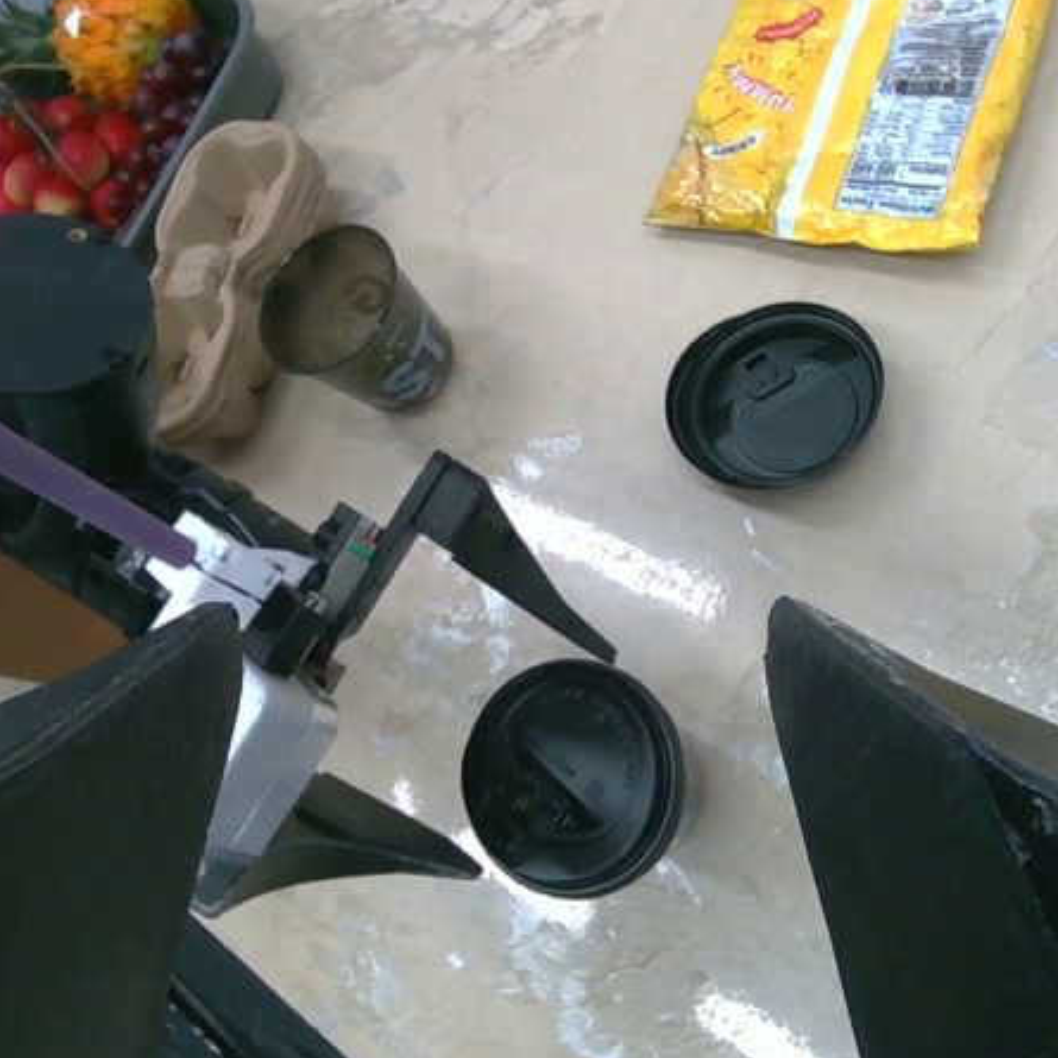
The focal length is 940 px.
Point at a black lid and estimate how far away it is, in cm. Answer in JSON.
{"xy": [571, 757], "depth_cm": 35.4}
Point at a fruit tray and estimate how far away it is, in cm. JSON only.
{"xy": [243, 91], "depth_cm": 67.3}
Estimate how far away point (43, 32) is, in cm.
72.7
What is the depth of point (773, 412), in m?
0.444
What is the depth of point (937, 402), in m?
0.434
